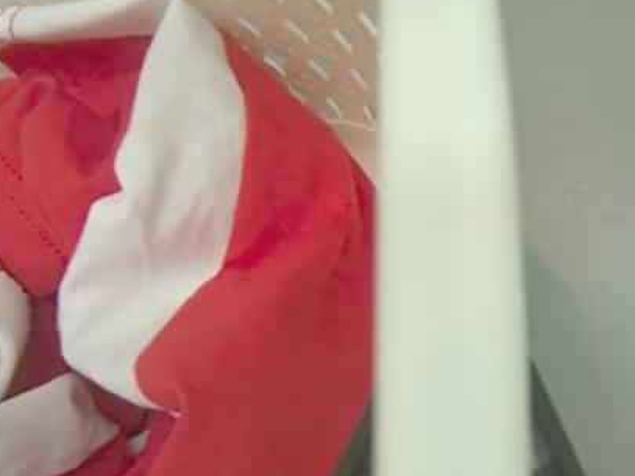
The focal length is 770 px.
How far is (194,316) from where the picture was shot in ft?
0.567

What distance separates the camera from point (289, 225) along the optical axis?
179mm

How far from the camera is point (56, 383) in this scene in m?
0.184

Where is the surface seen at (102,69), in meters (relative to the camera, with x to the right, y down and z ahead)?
(-0.052, -0.041, 0.215)

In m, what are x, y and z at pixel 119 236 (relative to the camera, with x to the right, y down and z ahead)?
(-0.042, 0.000, 0.180)

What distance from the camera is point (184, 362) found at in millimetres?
166

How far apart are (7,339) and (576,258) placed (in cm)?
13.7

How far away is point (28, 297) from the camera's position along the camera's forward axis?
0.647 ft

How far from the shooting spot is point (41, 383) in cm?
19.2

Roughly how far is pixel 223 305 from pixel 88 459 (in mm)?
53

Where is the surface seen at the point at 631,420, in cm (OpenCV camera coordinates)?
(7.9, 4.6, 18.1)

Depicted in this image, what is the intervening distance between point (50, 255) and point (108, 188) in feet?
0.068

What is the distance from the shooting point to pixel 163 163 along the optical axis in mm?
181

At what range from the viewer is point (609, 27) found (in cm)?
20.4

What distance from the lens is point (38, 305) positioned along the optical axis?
0.198 metres
